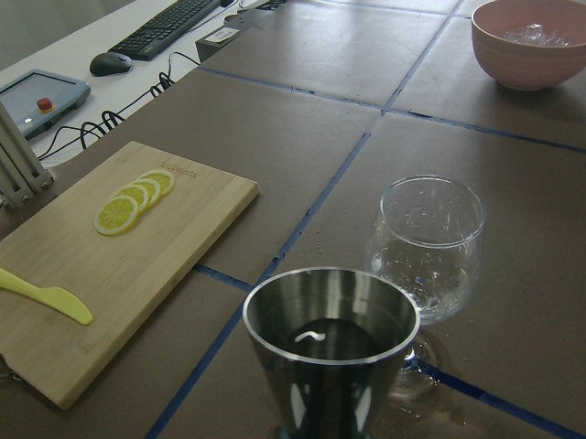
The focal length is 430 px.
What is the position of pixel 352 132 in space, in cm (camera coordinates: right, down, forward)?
(9.0, -13.8, 65.4)

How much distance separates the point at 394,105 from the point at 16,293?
23.10 inches

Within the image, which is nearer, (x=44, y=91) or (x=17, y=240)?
(x=17, y=240)

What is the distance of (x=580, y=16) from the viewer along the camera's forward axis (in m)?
0.682

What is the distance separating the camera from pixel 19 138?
560 mm

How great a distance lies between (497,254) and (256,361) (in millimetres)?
286

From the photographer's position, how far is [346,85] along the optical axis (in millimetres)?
752

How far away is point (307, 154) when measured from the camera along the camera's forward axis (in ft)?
2.058

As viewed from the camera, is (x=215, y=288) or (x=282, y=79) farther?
(x=282, y=79)

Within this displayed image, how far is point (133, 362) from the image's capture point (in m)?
0.420

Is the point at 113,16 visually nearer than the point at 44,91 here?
No

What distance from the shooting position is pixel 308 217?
538 millimetres

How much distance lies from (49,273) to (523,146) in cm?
63.1

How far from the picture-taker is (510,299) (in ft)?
1.416

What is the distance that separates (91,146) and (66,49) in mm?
747

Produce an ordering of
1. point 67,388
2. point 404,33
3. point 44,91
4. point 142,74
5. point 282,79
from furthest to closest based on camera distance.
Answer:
point 142,74 > point 44,91 > point 404,33 > point 282,79 > point 67,388

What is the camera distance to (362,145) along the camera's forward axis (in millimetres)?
629

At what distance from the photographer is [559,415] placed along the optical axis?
352 mm

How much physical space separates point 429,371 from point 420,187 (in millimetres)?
197

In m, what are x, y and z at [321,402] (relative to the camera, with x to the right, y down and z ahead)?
(0.014, 0.087, 0.206)

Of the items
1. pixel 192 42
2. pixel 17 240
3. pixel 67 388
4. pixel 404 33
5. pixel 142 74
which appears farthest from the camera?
pixel 192 42

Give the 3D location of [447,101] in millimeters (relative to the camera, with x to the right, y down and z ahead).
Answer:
(248, -194, 687)

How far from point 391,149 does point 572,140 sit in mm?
250
